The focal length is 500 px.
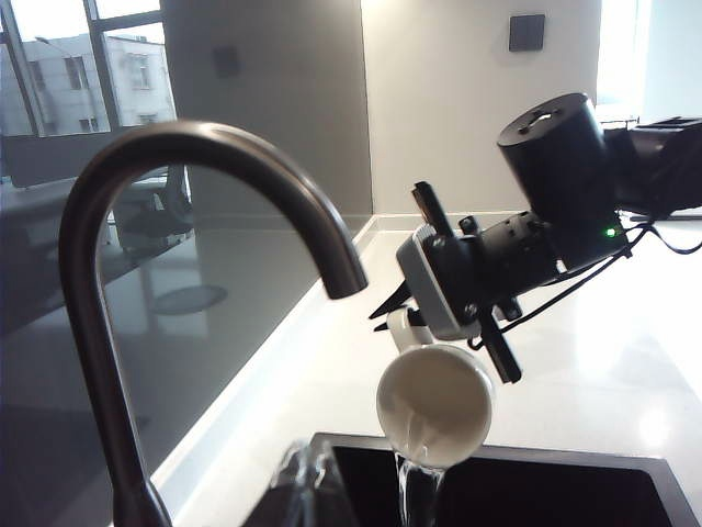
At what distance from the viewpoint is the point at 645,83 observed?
297.2 cm

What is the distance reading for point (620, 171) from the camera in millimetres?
342

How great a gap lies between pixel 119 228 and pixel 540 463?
510 mm

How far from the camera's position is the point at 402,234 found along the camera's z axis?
158.1 cm

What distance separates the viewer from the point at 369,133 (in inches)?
59.66

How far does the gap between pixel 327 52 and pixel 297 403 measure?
80.9cm

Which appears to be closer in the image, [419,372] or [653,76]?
[419,372]

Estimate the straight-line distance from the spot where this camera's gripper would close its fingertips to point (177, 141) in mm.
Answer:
221

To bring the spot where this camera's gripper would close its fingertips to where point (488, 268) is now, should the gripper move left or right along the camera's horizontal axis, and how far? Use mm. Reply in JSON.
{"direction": "right", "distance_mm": 105}

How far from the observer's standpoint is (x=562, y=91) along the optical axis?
1407mm

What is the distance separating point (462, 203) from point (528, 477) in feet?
3.56

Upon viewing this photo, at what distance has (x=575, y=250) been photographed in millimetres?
355

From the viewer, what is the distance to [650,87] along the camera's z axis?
2.97 m

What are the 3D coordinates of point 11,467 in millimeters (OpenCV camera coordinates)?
(-261, 152, 372)

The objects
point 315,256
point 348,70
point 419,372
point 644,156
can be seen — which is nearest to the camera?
point 315,256

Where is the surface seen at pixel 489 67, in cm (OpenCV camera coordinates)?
(36.6, -55.7, 141.3)

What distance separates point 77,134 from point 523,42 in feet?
4.16

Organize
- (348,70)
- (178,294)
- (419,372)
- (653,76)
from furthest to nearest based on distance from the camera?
(653,76)
(348,70)
(178,294)
(419,372)

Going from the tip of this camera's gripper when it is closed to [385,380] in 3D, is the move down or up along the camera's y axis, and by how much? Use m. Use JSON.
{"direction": "down", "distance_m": 0.056}

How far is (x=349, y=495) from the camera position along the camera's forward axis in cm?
56.8

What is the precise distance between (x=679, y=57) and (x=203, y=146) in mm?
3464

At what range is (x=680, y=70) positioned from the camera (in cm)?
291.7

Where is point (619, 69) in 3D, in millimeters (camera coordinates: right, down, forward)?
(1637, -1233, 3164)

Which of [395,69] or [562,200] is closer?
[562,200]

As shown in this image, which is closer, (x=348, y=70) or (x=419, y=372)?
(x=419, y=372)

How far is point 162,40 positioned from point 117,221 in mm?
225

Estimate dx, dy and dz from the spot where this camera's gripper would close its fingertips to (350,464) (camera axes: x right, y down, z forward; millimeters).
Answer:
(-2, 198, 494)
